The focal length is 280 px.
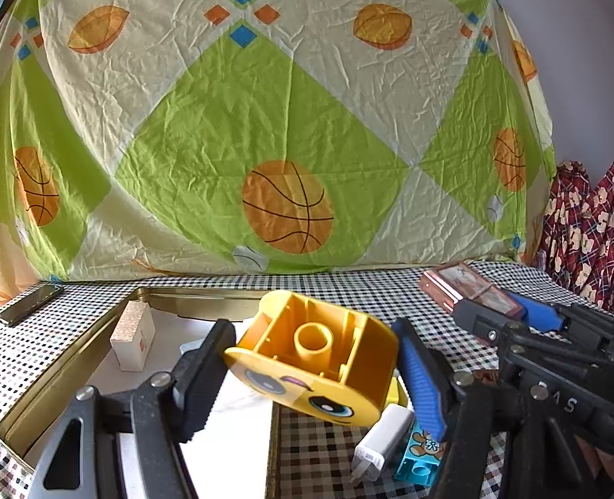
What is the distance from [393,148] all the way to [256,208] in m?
0.269

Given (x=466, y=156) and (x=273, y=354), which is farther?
(x=466, y=156)

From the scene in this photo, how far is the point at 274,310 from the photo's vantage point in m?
0.104

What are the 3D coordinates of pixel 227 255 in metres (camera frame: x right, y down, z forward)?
(-0.142, 0.011, 0.485)

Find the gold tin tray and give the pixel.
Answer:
[63,373]

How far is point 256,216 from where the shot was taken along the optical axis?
45.4cm

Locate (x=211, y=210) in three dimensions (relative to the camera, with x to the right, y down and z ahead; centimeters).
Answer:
(-15.7, -6.5, 43.9)

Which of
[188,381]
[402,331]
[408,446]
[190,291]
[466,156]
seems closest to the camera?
[188,381]

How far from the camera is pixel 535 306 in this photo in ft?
0.456

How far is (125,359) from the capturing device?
0.218 meters

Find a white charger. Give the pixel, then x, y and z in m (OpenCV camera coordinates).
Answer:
(382,442), at (0.046, 0.120, 0.139)

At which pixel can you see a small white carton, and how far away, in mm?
(133, 337), 224 mm

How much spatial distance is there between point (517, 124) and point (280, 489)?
2.699 feet

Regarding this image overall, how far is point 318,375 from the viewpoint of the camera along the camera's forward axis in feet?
0.281

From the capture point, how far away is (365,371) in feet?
0.273

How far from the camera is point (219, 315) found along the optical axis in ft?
1.124

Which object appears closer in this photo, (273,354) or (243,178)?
(273,354)

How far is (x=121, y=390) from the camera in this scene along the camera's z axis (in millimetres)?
195

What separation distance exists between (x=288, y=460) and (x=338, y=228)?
38.8 centimetres

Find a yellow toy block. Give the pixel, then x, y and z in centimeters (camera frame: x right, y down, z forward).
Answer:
(315,357), at (0.3, 3.5, 8.6)

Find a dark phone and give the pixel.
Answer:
[29, 303]

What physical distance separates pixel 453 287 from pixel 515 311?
0.048 metres
